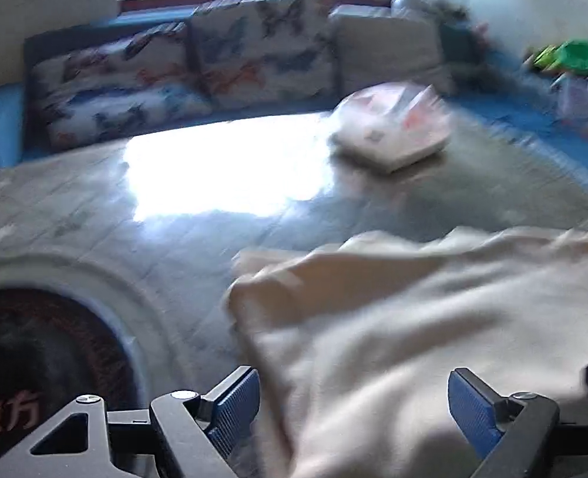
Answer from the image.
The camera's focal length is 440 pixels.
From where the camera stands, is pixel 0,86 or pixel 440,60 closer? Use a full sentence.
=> Depth-wise, of pixel 0,86 and pixel 440,60, the nearer is pixel 0,86.
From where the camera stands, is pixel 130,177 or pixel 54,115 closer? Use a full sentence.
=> Depth-wise, of pixel 130,177 and pixel 54,115, the nearer is pixel 130,177.
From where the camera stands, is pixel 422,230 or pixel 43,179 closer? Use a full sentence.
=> Depth-wise, of pixel 422,230 and pixel 43,179, the nearer is pixel 422,230.
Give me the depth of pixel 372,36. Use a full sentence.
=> Pixel 372,36 appears at a camera distance of 1.83 metres.
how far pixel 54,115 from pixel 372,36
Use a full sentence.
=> A string stretched from pixel 54,115 to pixel 372,36 would measure 1.38 metres.
